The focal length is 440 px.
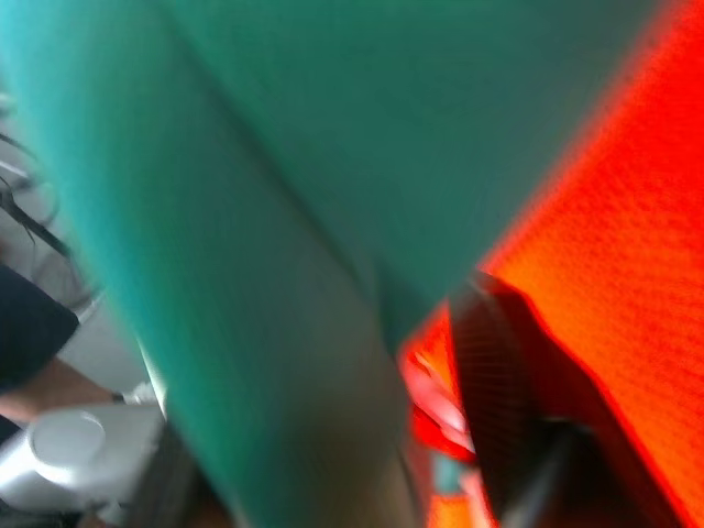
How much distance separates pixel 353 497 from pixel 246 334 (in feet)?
0.093

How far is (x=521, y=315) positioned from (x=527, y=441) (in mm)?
21

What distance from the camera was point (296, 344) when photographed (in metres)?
0.059

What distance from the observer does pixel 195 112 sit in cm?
6.1

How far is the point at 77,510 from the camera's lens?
302 mm

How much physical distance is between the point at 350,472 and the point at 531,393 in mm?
28

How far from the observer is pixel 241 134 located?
6.2 centimetres

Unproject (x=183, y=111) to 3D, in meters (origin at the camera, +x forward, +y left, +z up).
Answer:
(0.060, 0.023, 0.021)

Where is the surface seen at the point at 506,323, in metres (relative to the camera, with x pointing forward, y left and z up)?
(0.070, -0.026, -0.010)

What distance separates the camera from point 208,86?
0.061m

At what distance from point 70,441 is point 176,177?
0.354 meters

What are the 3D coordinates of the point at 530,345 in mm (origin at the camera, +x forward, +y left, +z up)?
(67, -28, -13)

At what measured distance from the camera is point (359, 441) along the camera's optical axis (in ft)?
0.207

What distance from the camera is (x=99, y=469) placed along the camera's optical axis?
1.049ft

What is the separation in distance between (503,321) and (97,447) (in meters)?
0.365

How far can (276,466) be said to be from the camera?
0.057m

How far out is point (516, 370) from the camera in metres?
0.064
